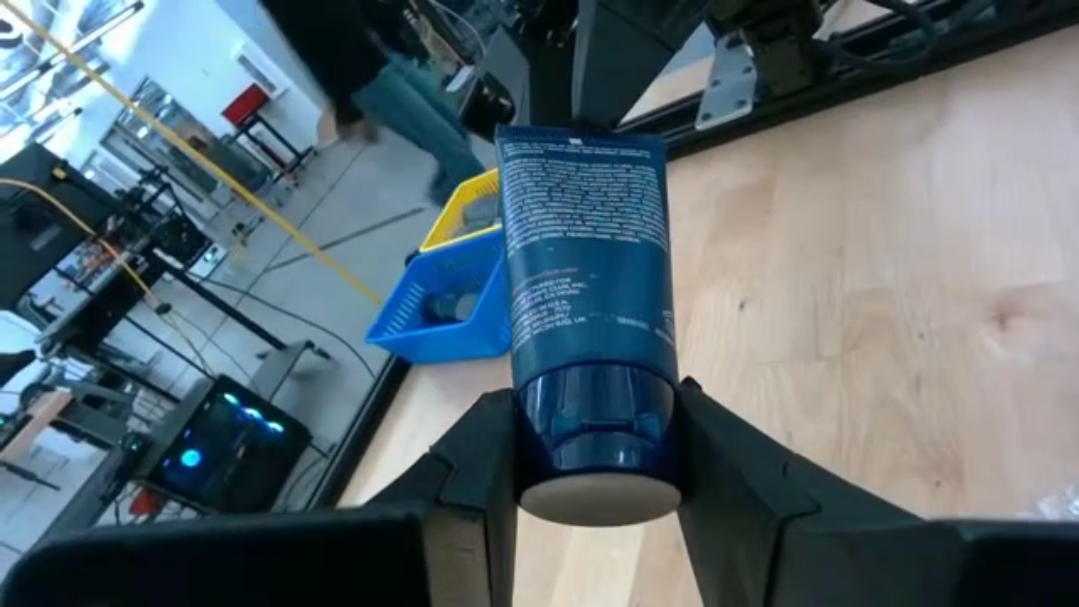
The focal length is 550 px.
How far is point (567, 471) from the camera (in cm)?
8.4
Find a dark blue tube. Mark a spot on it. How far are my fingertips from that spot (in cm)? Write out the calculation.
Where the fingertips would meet: pixel (594, 404), depth ≈ 11.0 cm
Dark blue tube: pixel (589, 312), depth ≈ 9.4 cm
Ahead = object depth − fingertip depth = 9.4 − 11.0 = -1.6 cm
Right of the fingertips ≈ -0.2 cm
Down from the fingertips ≈ -1.8 cm
Distance = √(ahead² + right² + down²) = √((-1.6)² + (-0.2)² + (-1.8)²) = 2.4 cm
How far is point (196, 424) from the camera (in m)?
2.158
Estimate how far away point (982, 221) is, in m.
0.287
